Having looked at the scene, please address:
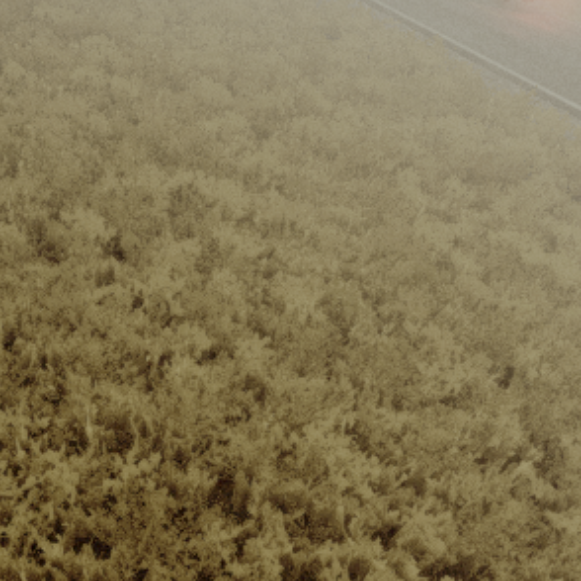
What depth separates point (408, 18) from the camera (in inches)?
749

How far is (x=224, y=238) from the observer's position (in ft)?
23.9

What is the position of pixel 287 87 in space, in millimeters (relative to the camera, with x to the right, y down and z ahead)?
(-140, -3480, 11365)

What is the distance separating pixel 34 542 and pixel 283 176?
653 cm

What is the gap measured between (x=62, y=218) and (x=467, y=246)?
5.39 metres

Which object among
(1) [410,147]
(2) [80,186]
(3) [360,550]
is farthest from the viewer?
(1) [410,147]

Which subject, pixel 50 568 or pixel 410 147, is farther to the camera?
pixel 410 147

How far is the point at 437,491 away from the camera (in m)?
5.66

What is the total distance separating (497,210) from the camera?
388 inches

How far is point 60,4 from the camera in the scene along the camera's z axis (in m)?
13.6

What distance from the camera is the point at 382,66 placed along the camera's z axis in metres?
14.4

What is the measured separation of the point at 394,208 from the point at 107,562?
617 cm

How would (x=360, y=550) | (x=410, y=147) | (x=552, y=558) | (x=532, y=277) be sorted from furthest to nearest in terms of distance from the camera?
(x=410, y=147), (x=532, y=277), (x=552, y=558), (x=360, y=550)

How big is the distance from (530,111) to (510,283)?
5.95 m

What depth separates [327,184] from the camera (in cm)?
963

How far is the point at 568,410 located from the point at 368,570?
2.85m

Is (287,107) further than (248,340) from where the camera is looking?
Yes

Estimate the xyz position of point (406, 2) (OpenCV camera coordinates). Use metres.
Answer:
(3.21, -8.47, 20.31)

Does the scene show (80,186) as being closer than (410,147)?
Yes

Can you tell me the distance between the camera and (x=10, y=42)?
11367 millimetres

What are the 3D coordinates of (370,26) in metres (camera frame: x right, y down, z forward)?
(1.85, -6.63, 17.12)

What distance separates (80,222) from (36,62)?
5319mm

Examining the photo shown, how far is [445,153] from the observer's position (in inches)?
439
